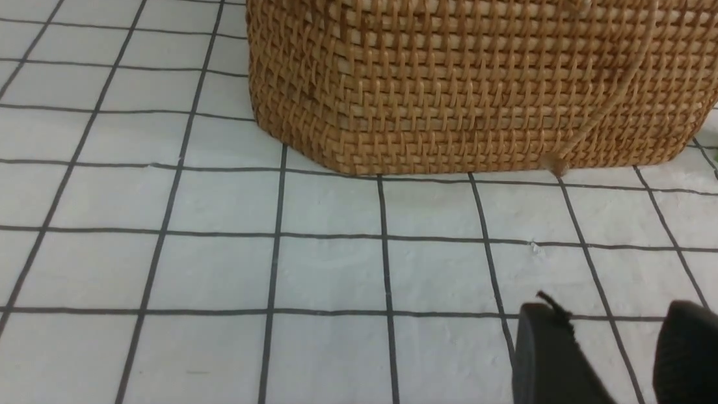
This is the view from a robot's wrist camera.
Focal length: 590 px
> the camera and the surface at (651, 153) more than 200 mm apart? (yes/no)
yes
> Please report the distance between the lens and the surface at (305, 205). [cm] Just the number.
27.0
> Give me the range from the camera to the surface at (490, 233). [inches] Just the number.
10.6
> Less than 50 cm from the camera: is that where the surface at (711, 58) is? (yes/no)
yes
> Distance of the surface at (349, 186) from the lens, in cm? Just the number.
28.2
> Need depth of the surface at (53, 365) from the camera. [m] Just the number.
0.207
